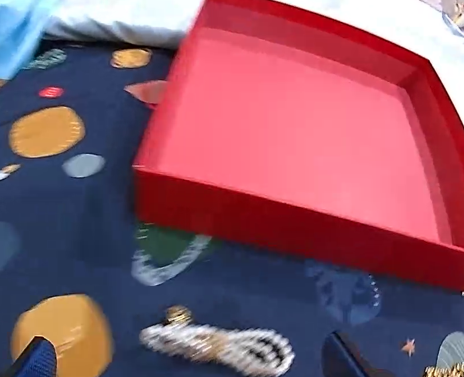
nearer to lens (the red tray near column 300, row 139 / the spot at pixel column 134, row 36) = the red tray near column 300, row 139
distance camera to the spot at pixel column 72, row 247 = 170 mm
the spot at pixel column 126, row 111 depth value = 263 mm
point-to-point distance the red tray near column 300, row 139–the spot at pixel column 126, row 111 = 133 mm
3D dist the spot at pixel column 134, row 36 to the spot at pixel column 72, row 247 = 249 mm
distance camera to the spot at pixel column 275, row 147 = 248 mm
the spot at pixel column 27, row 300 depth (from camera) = 142 mm
